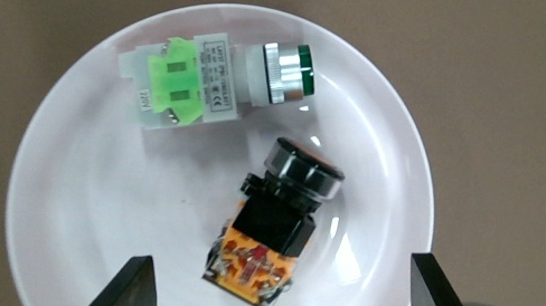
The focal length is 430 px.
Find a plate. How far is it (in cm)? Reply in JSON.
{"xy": [105, 191], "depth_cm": 19.9}
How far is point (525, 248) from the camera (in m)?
0.217
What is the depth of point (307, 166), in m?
0.182
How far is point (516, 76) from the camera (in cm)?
21.9
